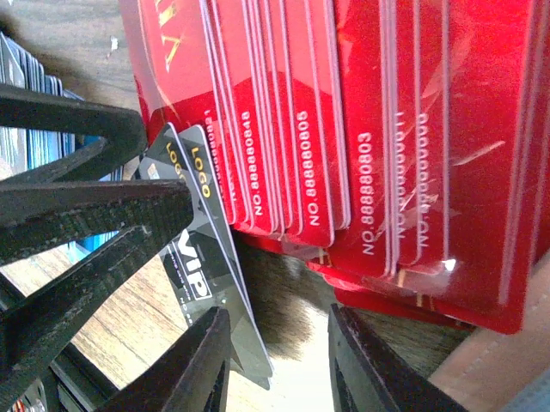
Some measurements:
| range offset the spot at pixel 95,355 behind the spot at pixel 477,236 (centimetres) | 15.4 |
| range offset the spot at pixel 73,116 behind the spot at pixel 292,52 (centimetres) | 3.2 |
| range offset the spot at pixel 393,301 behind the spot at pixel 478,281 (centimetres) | 2.2 |
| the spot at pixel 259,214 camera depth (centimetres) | 9.0 |
